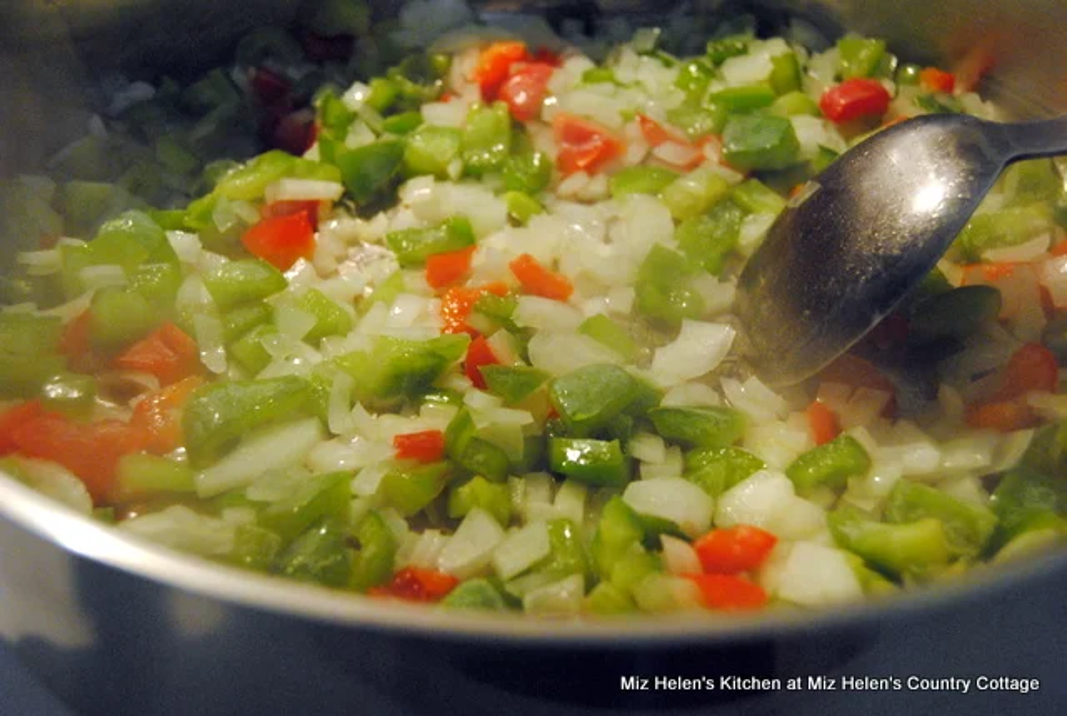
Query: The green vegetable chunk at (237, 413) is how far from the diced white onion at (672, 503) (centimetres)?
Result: 6.9 centimetres
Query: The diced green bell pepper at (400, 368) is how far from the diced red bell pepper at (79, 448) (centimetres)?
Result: 5.1 centimetres
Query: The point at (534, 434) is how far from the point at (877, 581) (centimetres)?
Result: 5.8 centimetres
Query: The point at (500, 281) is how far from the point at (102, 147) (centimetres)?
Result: 8.6 centimetres
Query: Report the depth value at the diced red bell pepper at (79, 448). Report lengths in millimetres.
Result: 236 millimetres
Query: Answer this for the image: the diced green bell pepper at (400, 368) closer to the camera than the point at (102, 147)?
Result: yes
